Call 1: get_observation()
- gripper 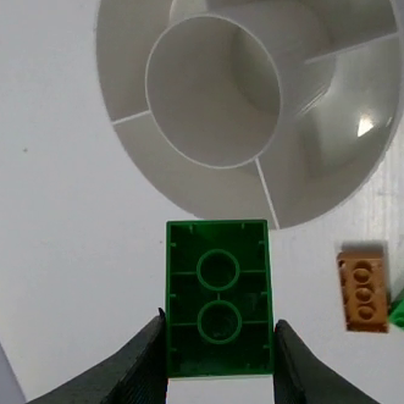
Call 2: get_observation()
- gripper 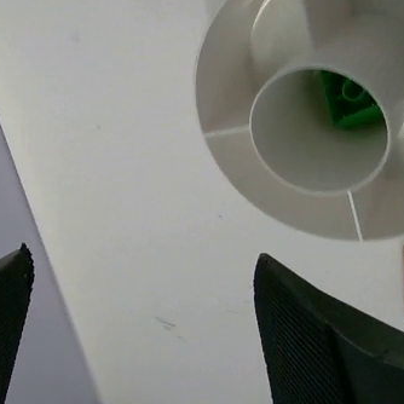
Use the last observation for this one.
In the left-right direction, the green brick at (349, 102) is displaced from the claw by 10.1 cm to the right.
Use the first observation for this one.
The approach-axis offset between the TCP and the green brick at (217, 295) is 0.5 cm.
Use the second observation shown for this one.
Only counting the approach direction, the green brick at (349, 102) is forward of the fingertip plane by 11.3 cm.
